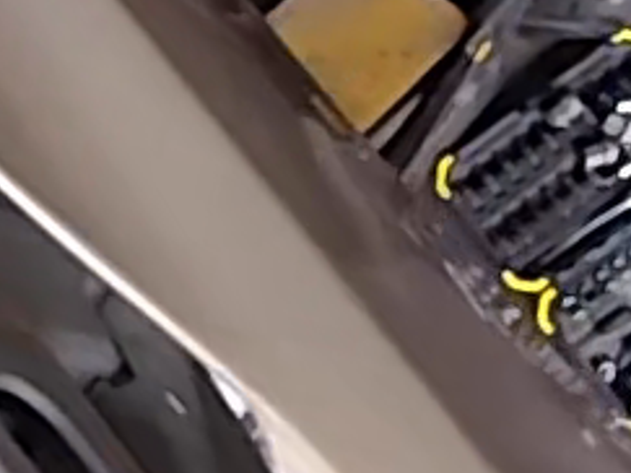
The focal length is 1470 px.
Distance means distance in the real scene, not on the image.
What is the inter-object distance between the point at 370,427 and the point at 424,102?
965 mm

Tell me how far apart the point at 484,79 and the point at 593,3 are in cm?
12.5

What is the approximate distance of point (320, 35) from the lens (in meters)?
1.273

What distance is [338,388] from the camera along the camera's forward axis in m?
0.343

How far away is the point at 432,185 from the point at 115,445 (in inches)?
37.05

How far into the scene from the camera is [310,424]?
33.7 centimetres

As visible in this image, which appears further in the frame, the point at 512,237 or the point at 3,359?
the point at 512,237

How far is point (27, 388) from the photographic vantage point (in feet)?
1.565

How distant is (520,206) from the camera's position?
139.9cm

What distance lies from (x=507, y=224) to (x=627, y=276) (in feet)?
0.407

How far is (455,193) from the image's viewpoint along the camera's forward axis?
1.403 metres

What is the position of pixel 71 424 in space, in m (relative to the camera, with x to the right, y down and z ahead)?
(-0.078, 0.060, 0.482)

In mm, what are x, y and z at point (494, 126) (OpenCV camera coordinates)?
(173, -106, 1406)

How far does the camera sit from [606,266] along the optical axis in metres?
1.392

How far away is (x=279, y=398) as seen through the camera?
1.102 feet

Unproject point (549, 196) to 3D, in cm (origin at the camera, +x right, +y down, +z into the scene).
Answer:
(22.4, -3.8, 140.0)

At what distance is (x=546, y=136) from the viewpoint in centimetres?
140.5

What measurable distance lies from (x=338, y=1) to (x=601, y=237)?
344 mm

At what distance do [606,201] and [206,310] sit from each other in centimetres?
110.7
